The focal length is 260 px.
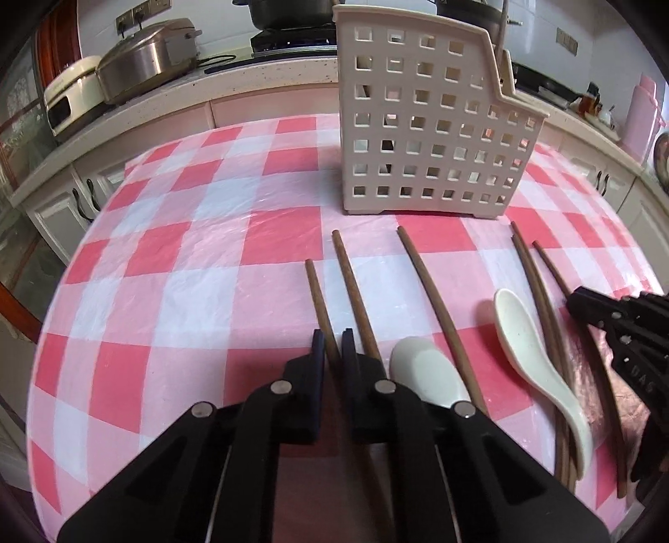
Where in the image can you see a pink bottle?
[645,112]

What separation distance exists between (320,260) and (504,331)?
0.117 meters

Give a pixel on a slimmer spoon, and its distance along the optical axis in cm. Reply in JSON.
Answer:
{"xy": [531, 355], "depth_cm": 11.0}

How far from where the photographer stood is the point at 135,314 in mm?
141

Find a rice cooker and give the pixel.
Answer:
(146, 58)

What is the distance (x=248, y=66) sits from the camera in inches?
10.77

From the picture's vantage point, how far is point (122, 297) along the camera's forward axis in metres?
0.150

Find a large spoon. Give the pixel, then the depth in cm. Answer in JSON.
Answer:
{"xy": [422, 371], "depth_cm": 10.6}

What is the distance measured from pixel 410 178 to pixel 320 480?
18.5cm

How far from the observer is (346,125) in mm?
133

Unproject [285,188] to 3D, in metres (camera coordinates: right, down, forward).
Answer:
(-0.043, -0.077, 0.218)

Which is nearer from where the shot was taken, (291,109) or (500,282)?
(500,282)

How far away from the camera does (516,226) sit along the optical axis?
0.591 ft

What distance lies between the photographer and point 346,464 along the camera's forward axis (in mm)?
94

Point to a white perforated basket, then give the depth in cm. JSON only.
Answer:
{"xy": [426, 125], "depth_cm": 13.0}

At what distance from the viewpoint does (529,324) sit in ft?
0.400

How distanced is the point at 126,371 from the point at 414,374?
0.555 feet

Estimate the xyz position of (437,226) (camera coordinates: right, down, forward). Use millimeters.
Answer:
(79, -37, 184)

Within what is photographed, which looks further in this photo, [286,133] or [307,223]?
[286,133]

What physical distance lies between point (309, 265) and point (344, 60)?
12.5cm

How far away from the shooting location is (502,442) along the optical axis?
5.0 centimetres

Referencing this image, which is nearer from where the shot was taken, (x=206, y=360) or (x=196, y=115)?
(x=206, y=360)
